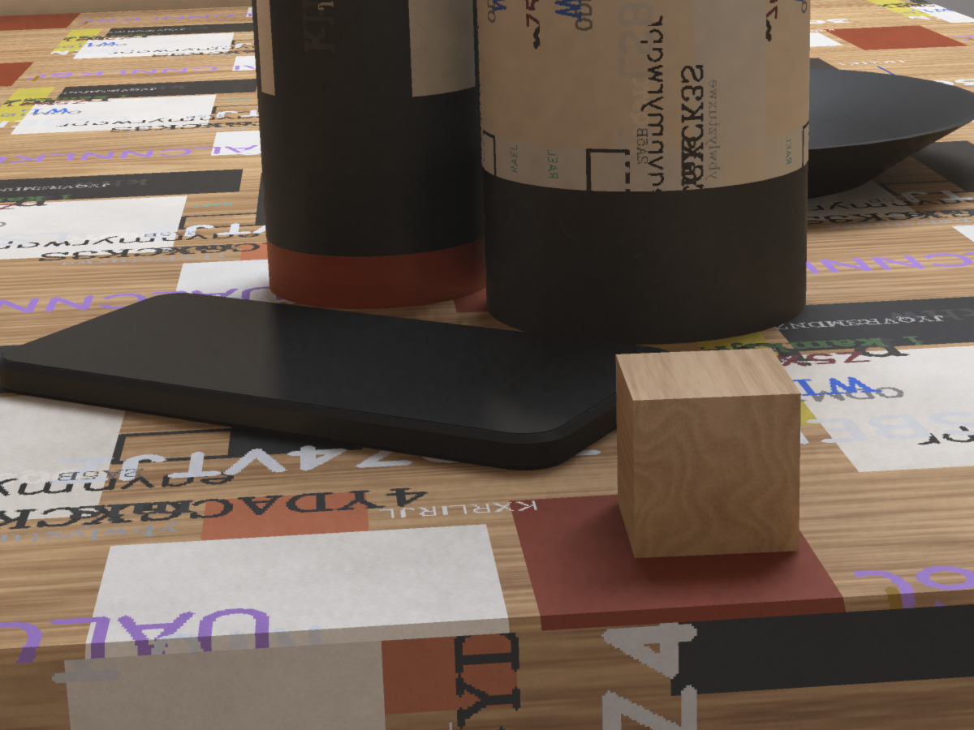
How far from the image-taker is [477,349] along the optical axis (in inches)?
19.58

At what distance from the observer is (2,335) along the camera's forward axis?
55.5 cm

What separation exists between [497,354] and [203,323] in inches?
3.33

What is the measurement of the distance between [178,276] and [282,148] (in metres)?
0.067

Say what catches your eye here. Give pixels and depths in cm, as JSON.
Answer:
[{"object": "cube", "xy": [708, 453], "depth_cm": 38.0}]

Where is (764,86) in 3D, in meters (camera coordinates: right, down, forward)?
(0.070, -0.070, 0.518)

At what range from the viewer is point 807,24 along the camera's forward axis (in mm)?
533

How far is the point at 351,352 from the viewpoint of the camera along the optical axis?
498 mm

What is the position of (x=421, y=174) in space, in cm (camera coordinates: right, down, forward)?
(-1.8, -5.2, 56.3)

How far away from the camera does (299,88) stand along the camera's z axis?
1.833 ft

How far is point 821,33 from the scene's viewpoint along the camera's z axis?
1.111 metres

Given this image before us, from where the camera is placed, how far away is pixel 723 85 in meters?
0.512

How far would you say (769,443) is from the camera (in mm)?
380

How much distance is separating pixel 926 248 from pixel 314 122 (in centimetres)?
19.2

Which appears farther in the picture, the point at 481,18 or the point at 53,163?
the point at 53,163

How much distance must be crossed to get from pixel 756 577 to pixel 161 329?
0.205 metres

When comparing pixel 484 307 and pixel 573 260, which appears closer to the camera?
pixel 573 260

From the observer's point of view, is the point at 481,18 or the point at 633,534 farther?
the point at 481,18
